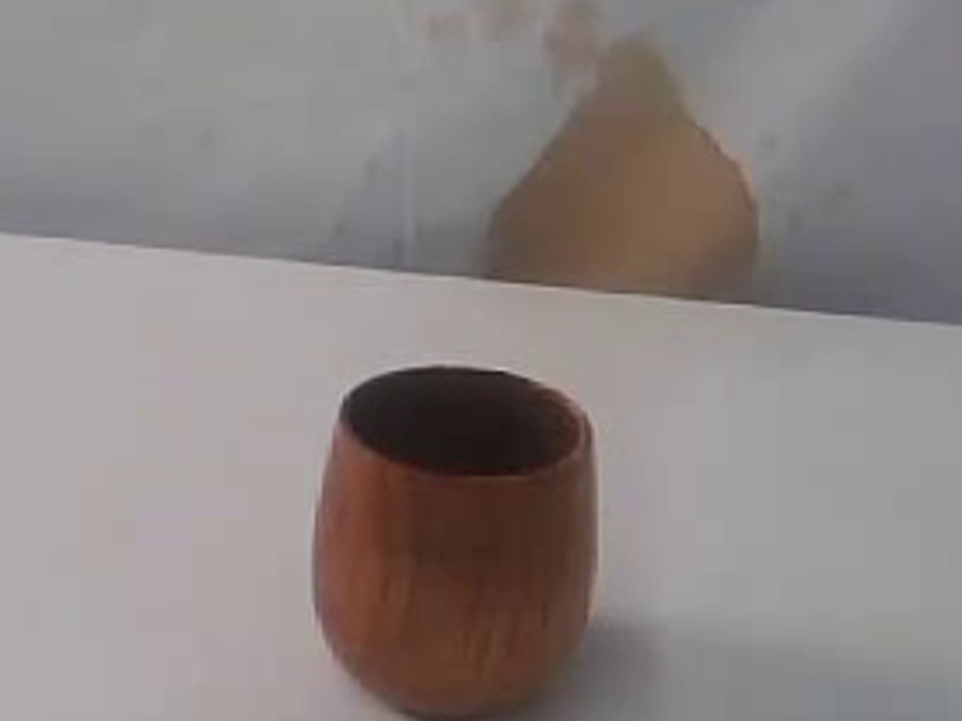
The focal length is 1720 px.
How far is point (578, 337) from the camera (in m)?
0.701
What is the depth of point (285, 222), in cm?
78.0
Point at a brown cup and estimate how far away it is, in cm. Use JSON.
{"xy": [453, 558], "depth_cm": 42.5}
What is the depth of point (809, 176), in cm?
73.3
